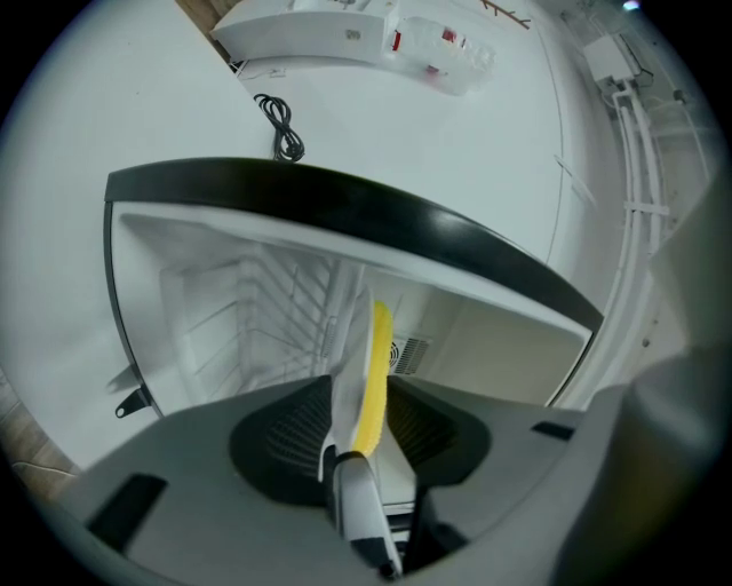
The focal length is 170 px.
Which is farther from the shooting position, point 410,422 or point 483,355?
point 483,355

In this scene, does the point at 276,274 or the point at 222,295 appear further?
the point at 276,274

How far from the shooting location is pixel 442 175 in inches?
13.97

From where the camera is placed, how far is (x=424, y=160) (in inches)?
13.48

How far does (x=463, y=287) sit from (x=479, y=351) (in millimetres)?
234

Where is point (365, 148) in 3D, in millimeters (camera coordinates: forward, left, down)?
(321, -1, -326)

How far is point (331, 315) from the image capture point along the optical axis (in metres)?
0.294

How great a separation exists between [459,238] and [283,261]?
262mm

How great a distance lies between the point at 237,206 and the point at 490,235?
0.344 feet

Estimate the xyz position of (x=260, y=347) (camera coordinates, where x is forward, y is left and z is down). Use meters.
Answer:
(0.304, 0.208, 0.109)

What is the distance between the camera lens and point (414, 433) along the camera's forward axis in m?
0.071

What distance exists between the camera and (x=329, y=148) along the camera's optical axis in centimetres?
31.2

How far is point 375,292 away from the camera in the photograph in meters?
0.286

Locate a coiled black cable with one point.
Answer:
[284,129]

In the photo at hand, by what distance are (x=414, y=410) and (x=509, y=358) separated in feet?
0.662

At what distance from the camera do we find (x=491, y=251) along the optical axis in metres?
0.065

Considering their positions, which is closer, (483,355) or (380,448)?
(483,355)

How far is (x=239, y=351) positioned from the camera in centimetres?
26.6
